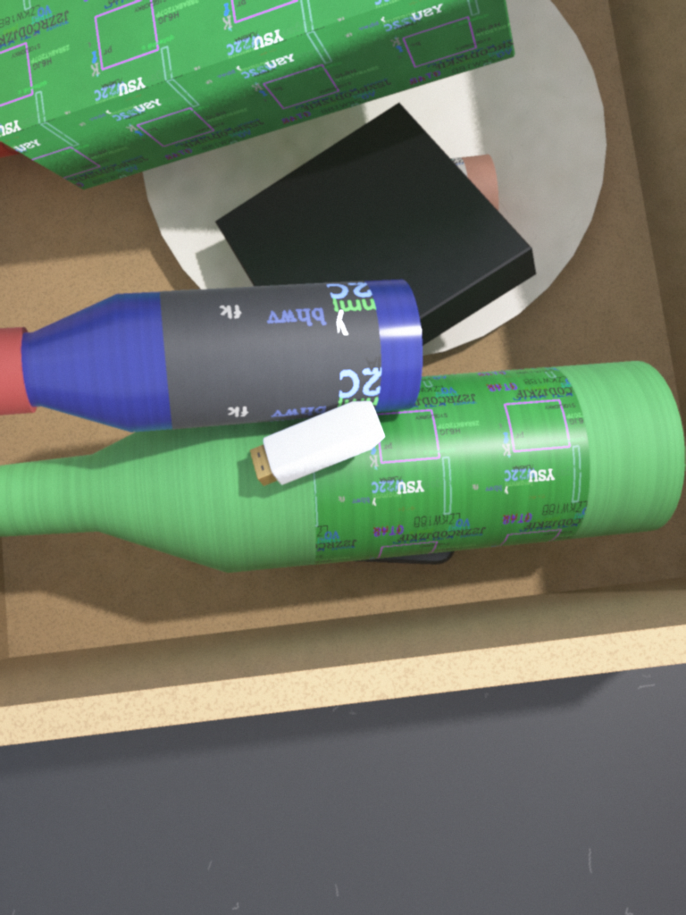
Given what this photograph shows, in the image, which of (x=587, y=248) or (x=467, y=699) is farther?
(x=587, y=248)

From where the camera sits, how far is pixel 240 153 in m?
0.47

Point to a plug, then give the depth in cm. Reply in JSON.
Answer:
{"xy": [317, 443], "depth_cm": 28.6}

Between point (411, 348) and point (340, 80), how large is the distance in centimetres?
14.2

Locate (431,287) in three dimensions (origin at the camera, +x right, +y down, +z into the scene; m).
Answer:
(0.039, -0.075, 0.357)

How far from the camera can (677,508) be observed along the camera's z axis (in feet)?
1.46

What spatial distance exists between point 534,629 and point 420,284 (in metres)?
0.17

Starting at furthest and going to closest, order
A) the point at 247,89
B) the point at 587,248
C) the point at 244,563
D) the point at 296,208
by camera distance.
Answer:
1. the point at 587,248
2. the point at 296,208
3. the point at 247,89
4. the point at 244,563

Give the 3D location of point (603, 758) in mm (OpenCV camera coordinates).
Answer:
(138, 159, 431)

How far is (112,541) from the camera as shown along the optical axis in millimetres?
444

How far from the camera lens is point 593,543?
443mm

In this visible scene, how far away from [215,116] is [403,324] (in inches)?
6.03

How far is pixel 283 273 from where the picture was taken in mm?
387

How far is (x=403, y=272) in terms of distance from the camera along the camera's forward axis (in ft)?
1.20

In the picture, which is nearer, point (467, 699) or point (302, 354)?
point (302, 354)

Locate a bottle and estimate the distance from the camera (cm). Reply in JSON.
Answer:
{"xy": [220, 356], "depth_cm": 27.2}

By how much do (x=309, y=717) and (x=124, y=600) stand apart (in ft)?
0.39

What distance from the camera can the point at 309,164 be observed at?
41.2cm

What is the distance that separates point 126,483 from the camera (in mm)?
316
